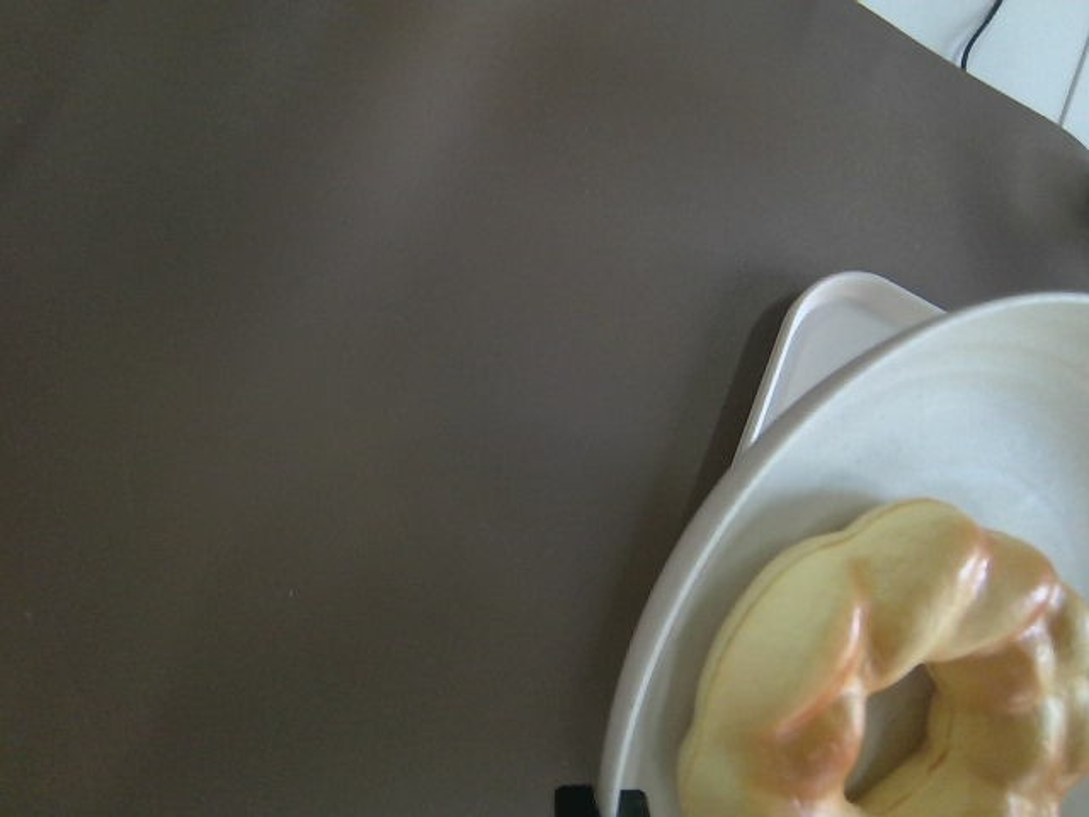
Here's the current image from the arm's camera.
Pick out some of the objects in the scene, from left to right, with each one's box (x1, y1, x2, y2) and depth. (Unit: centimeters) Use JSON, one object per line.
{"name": "white tray", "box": [597, 274, 1089, 817], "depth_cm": 20.9}
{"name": "braided ring bread", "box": [677, 500, 1089, 817], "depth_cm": 17.2}

